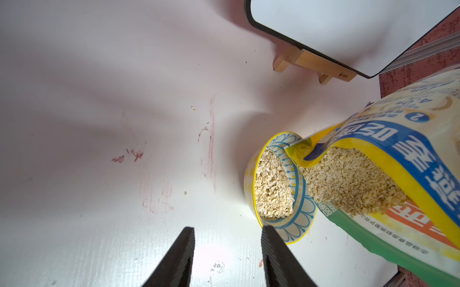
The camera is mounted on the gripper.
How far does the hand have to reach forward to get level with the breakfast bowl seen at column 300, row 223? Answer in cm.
7.2 cm.
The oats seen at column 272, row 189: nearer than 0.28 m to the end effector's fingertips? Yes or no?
Yes.
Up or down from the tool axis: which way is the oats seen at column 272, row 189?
Down.
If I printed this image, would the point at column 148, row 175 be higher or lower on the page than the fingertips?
Higher.
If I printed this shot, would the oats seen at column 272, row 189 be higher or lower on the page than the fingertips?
Higher.
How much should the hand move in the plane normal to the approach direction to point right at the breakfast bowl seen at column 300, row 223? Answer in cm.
Right 8.8 cm, then down 8.3 cm.
